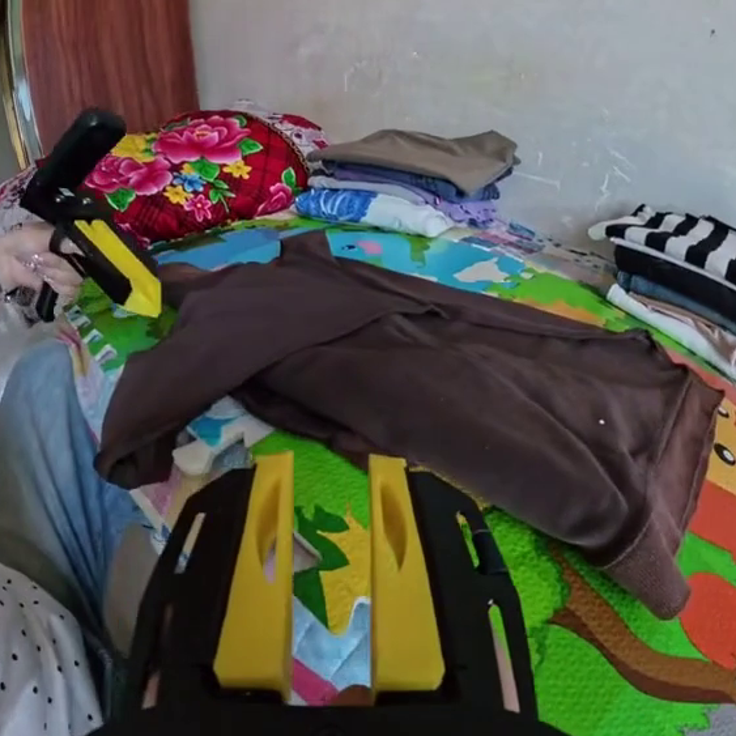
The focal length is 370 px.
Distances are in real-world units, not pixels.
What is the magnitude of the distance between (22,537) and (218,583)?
523 mm

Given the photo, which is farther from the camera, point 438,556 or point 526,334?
point 526,334

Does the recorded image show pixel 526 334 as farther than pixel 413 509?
Yes

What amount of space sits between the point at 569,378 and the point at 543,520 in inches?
6.97

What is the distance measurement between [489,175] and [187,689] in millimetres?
976

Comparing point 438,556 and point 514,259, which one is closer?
point 438,556

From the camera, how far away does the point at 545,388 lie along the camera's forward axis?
31.7cm

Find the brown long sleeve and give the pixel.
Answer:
[458,386]

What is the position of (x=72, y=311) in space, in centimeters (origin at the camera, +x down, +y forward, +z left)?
(-13.9, 56.6, 54.4)

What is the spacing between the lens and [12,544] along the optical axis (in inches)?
11.93

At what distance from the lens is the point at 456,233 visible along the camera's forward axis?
919 mm

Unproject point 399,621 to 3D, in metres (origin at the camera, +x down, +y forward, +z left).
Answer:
(0.048, 0.059, -0.007)

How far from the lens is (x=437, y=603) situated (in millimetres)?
64

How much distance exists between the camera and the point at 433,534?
0.08 metres

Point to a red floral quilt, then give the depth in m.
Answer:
(200,162), 0.925 m

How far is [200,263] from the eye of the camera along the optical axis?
0.69m

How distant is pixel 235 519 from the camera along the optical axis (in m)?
0.08

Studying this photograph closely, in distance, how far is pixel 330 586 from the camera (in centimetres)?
19.2

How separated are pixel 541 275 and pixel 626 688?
2.272 ft
